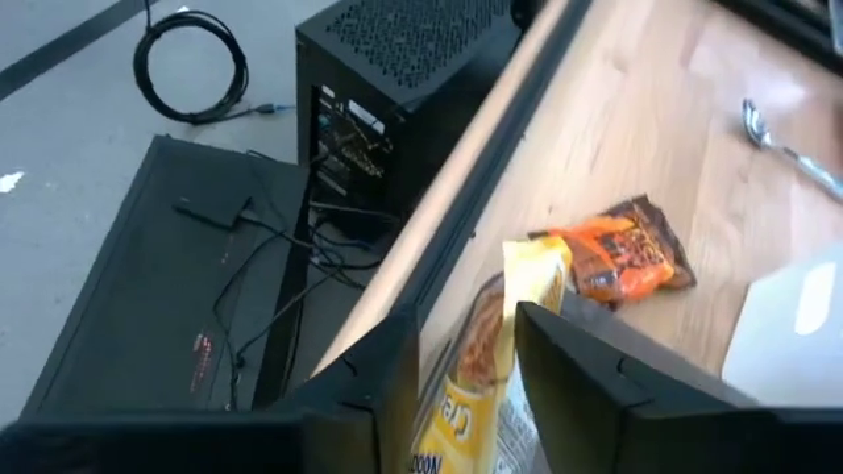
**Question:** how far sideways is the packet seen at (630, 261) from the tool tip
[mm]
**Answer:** Right by 124 mm

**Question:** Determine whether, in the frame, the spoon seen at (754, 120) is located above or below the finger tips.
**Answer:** Above

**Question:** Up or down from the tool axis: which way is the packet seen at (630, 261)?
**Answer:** Down

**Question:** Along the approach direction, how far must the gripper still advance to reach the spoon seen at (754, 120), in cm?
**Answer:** 33 cm

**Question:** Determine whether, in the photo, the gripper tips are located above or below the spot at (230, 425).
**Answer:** Above

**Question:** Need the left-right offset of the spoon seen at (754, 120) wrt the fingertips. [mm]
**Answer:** Right by 306 mm

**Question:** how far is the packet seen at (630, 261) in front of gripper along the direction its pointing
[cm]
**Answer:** 16 cm

